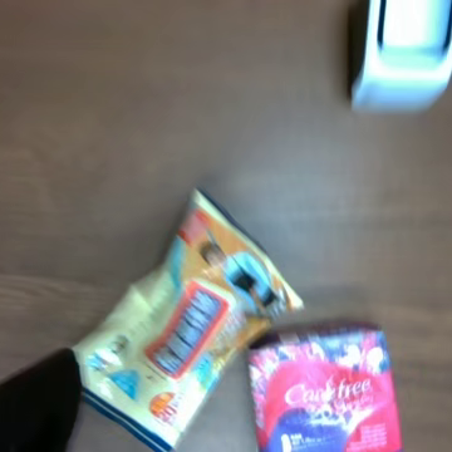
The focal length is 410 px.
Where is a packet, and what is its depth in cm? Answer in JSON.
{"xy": [200, 308], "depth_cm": 37.1}
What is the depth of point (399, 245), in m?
0.438
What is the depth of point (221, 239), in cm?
36.9
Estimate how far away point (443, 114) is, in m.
0.447
